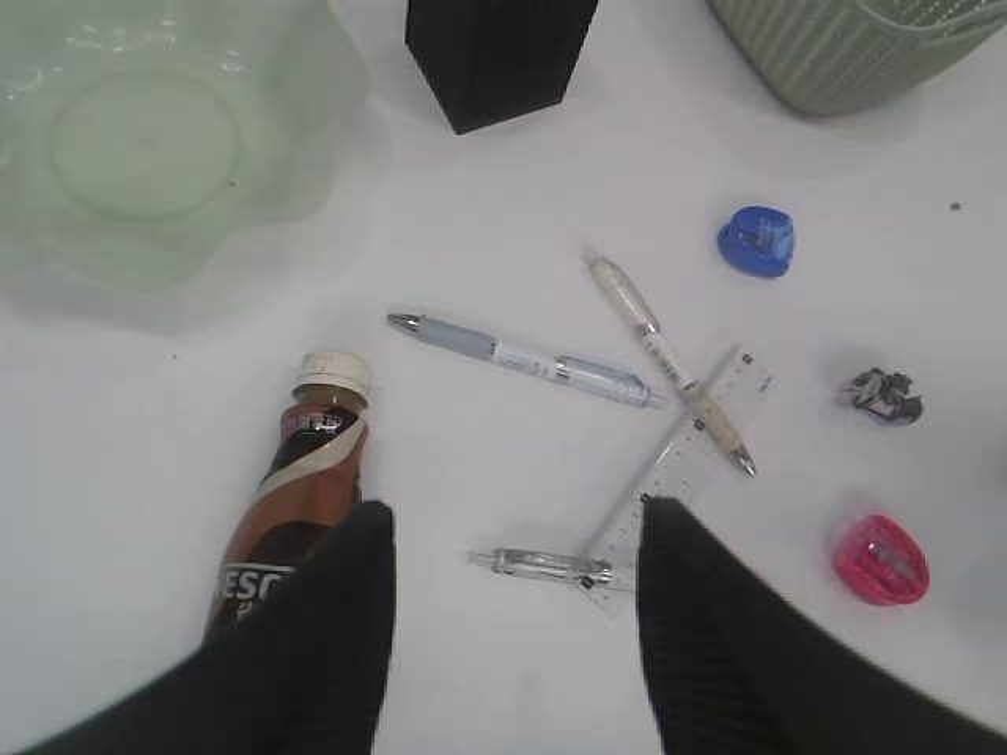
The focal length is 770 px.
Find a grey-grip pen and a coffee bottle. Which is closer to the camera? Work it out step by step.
Grey-grip pen: pixel (603, 381), depth: about 39.7 cm
Coffee bottle: pixel (309, 491), depth: about 30.9 cm
Compare the depths: 30.9 < 39.7
Answer: coffee bottle
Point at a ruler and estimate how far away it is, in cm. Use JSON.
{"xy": [686, 460], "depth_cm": 38.7}
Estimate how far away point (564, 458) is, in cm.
38.6
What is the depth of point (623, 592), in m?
0.365
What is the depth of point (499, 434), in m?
0.384
